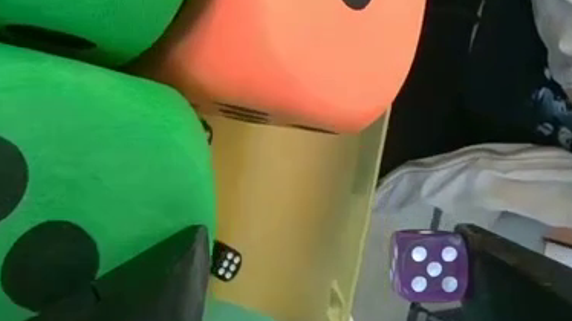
distance from camera to the tiny purple die at 430,265? In centimeters, please. A rough figure will do. Spell it out.

Ten centimetres

Work out how far the green die at 5,164 is from the tiny purple die at 430,265. In centimeters, please. A rough figure will do. Spell it out.

Eight centimetres

